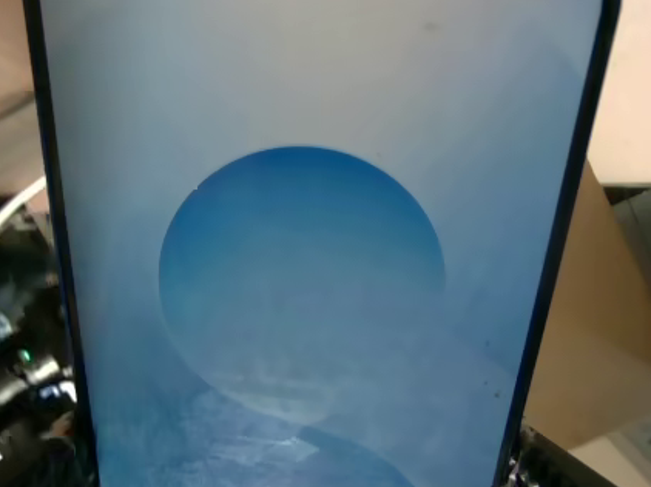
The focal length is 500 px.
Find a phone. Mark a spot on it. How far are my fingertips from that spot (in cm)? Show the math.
Where the fingertips would meet: at (295, 447), depth ~ 9.5 cm
Phone: at (315, 145), depth ~ 7.4 cm
Forward = object depth - fingertip depth = 7.4 - 9.5 = -2.1 cm
Right of the fingertips ~ 0.3 cm
Down from the fingertips ~ -5.2 cm
Distance = sqrt(forward**2 + right**2 + down**2) = sqrt((-2.1)**2 + 0.3**2 + (-5.2)**2) = 5.6 cm
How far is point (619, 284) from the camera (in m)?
0.856
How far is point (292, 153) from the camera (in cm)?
7.4
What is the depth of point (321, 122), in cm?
7.3
